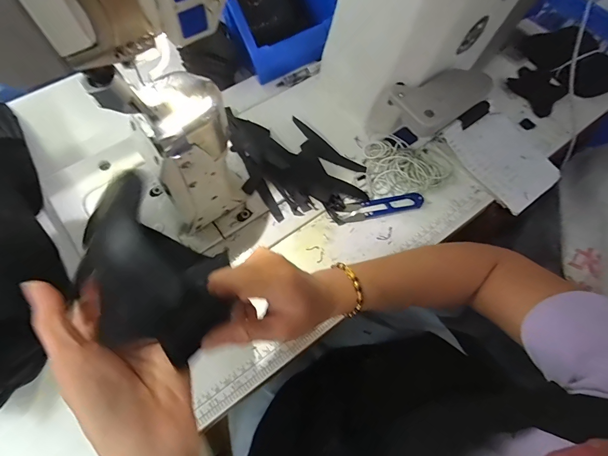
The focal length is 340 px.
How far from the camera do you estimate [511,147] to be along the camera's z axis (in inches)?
18.30

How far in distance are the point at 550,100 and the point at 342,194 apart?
35.2cm

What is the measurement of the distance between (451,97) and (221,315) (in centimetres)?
34.4

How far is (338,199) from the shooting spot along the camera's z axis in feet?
1.409

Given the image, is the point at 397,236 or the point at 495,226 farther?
the point at 495,226

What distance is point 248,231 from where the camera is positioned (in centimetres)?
41.3

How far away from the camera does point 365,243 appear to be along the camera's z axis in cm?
41.4

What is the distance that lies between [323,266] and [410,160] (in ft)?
0.595

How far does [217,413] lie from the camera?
1.105 ft

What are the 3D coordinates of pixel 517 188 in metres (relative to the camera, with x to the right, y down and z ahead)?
(0.274, -0.050, 0.438)

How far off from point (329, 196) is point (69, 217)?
30.9 cm

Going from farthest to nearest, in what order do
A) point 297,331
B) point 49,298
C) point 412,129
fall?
point 412,129, point 297,331, point 49,298

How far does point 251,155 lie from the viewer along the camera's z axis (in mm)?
424

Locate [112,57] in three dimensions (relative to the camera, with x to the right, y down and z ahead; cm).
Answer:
(-10.0, -8.9, 17.9)

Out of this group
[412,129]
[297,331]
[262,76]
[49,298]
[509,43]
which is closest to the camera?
[49,298]

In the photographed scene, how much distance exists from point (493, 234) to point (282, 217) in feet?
1.304

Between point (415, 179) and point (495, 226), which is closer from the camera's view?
point (415, 179)

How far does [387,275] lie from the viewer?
0.322 metres

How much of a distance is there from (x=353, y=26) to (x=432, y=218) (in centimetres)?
24.5

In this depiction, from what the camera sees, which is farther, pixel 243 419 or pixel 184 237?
pixel 243 419

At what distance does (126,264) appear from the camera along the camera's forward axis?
18.2cm

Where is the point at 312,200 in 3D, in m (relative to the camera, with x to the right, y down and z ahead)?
(0.010, -0.034, 0.429)

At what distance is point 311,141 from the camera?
45.4 centimetres
